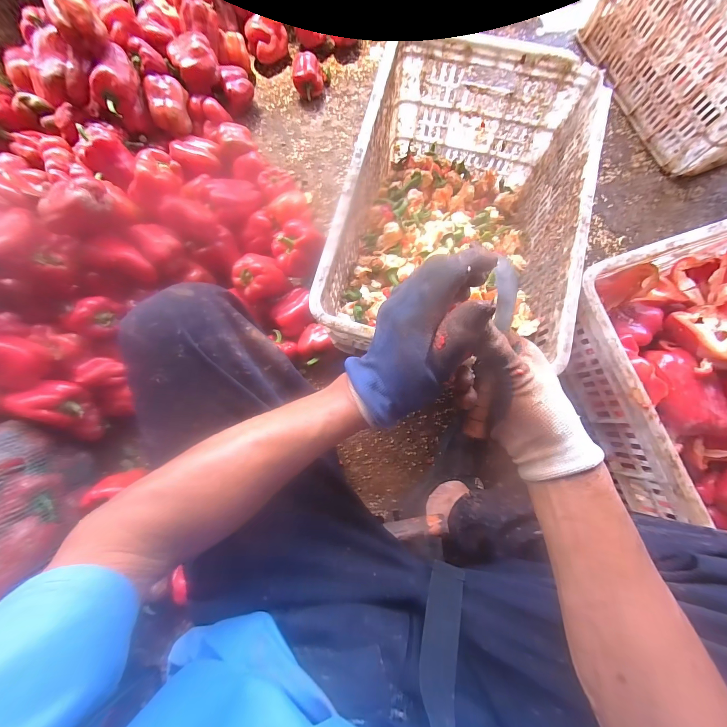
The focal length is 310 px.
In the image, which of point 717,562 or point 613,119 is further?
point 613,119

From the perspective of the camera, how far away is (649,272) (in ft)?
1.463

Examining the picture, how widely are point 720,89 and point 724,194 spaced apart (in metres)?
0.217

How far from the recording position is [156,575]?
0.820 ft

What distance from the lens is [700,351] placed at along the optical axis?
451mm

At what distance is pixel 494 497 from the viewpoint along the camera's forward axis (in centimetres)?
53.3

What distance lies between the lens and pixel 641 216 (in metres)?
0.719

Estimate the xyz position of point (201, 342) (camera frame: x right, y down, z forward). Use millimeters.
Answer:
(-148, -19, 283)

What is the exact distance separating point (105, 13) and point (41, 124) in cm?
29.5

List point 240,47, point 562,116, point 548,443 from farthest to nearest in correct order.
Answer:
point 240,47
point 562,116
point 548,443

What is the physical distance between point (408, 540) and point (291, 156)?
3.006 feet

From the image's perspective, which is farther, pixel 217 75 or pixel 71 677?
pixel 217 75

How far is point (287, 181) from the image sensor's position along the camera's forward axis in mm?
732

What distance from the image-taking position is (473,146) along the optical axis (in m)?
0.662

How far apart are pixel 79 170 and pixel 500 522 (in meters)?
1.033

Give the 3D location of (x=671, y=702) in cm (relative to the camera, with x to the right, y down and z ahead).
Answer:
(20.9, 23.0, 21.1)

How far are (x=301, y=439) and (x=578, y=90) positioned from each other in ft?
2.306

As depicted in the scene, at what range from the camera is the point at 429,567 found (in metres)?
0.338

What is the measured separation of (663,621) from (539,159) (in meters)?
0.750

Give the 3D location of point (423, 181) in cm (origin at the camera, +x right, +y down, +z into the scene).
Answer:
(12.4, -37.7, 64.2)

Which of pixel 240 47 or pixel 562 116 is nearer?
pixel 562 116

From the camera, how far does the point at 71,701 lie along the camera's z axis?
158 mm

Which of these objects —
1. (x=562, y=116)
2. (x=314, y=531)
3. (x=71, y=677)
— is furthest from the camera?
(x=562, y=116)
